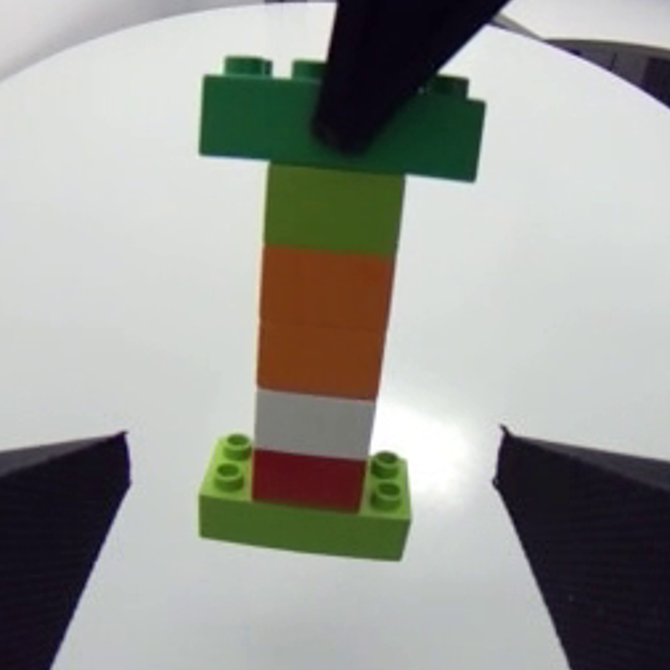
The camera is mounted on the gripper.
### Say how far the orange block at (321,361) is from the wide lime green brick at (244,523). (in m) Format: JSON
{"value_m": 0.057}

### Could you tell me how long the orange block at (321,361) is in the real world? (in m) Format: JSON
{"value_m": 0.030}

### how far away is the wide lime green brick at (244,523) from the camera in this shot
(in m) Format: JSON
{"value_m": 0.165}

